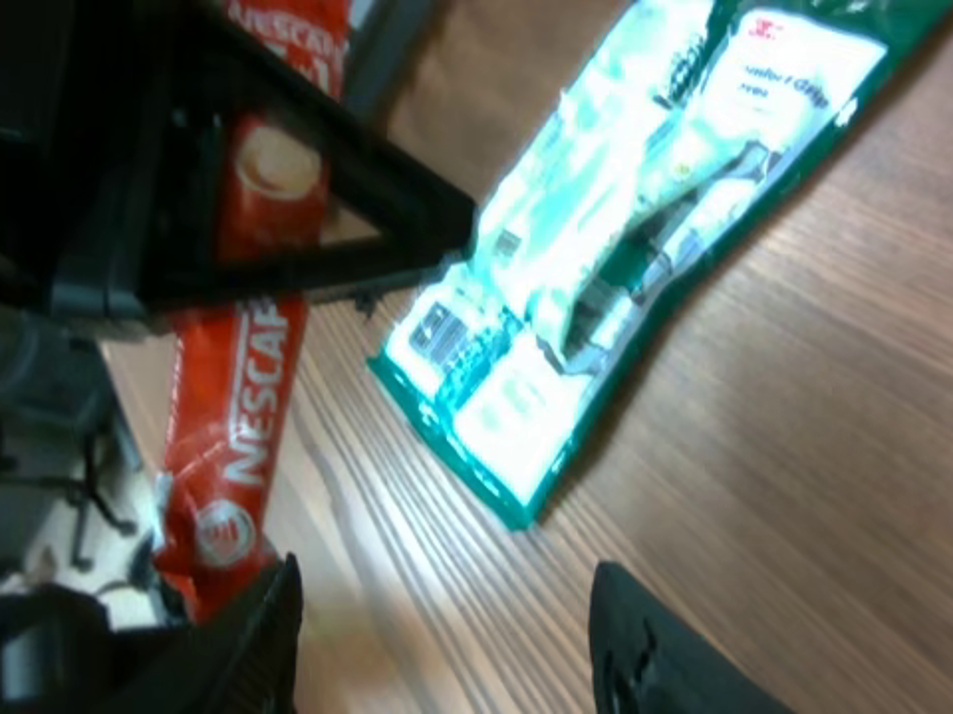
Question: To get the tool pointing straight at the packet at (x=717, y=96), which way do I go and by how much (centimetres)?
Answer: right: 12 and up: 6

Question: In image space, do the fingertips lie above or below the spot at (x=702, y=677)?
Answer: above

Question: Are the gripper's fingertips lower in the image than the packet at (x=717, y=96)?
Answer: yes

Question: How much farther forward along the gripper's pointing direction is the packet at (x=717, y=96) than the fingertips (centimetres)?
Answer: 23

